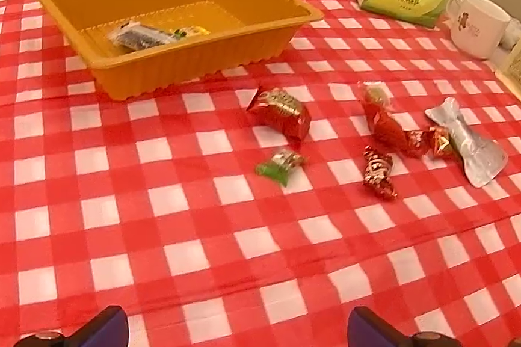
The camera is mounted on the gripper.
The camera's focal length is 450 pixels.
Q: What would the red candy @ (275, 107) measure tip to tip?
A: About 59 mm.
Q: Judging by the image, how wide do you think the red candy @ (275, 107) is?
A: About 34 mm.
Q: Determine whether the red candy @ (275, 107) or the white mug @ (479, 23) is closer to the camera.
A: The red candy.
